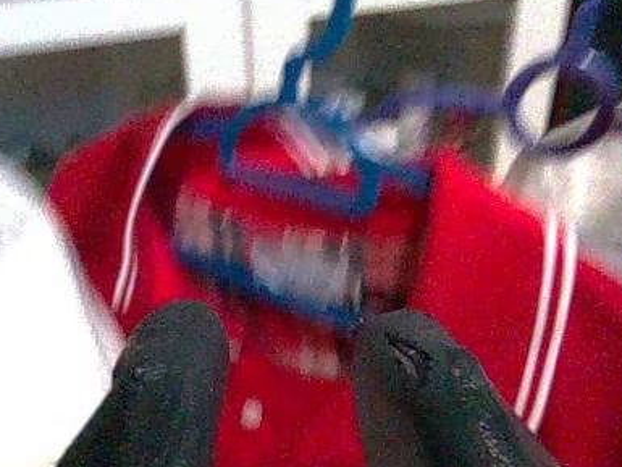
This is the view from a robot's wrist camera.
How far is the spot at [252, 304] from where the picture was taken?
0.312 m
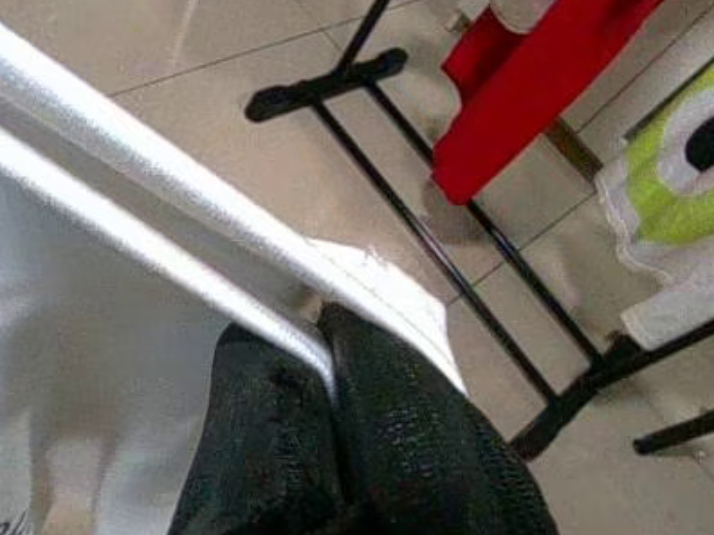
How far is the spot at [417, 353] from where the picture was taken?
0.079 m
